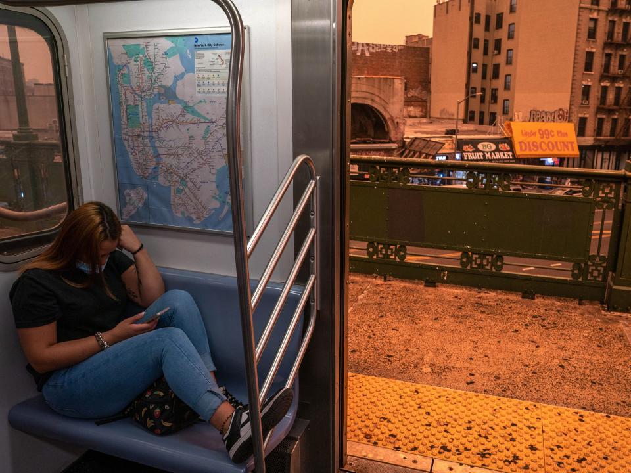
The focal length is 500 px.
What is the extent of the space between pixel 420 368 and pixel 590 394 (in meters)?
1.22

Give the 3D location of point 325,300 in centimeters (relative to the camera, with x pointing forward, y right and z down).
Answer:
(260, 5, 33)

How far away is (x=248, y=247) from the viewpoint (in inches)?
64.1

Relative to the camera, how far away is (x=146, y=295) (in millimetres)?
2771

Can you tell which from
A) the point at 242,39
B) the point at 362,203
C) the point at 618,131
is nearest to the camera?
the point at 242,39

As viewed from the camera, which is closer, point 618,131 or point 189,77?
point 189,77

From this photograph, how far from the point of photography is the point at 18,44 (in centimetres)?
252

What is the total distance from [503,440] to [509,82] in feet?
126

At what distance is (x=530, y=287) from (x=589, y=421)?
2405 mm

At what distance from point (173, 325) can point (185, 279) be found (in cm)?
31

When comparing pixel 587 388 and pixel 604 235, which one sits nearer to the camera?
pixel 587 388

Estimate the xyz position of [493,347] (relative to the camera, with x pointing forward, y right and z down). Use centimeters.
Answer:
(441, 157, 97)

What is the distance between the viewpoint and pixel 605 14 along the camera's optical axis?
44094mm

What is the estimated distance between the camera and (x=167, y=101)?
2.74m

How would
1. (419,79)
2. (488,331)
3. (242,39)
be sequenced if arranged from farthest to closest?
1. (419,79)
2. (488,331)
3. (242,39)

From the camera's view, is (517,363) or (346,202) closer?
(346,202)

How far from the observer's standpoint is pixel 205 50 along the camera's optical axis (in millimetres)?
2566

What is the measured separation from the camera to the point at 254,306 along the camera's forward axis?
1.71m

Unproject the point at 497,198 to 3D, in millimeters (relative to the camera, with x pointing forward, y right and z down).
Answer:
(5414, 1965, -407)

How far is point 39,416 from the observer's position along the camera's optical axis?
7.88 feet

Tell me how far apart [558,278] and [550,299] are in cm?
25

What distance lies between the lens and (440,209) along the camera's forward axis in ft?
18.5

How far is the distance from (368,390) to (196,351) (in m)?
1.74
